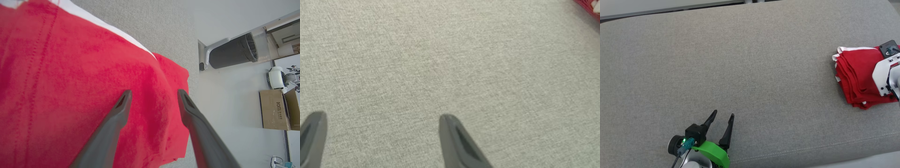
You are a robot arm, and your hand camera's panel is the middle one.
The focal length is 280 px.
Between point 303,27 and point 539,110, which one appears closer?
point 303,27

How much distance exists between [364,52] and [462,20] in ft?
0.371

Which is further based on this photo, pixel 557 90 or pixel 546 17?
pixel 546 17

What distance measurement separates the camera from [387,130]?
16.6cm

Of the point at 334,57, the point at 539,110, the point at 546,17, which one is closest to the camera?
the point at 334,57

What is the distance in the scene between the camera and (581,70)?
11.82 inches

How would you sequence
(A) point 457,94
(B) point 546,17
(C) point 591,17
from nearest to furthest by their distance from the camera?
1. (A) point 457,94
2. (B) point 546,17
3. (C) point 591,17

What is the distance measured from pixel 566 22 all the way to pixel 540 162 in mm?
214

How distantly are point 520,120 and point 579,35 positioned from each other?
175 mm

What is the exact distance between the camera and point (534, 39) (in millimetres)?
305

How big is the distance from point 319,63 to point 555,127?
17.8 centimetres

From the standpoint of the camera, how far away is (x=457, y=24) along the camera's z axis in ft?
0.893

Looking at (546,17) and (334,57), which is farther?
(546,17)

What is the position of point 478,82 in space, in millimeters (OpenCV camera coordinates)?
(21, 0, 228)

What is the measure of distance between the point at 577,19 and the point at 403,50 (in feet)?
0.818

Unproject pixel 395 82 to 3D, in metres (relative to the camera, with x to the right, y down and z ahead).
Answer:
(-0.037, -0.001, 0.194)

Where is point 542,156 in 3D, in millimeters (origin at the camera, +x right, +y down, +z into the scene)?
(61, 50, 208)

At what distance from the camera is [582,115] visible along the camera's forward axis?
255 millimetres

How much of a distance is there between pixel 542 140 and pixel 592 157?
43 millimetres

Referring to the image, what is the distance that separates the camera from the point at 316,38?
0.193m

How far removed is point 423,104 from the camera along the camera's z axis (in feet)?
0.626

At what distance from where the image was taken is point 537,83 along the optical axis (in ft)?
0.845

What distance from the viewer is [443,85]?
0.210 metres
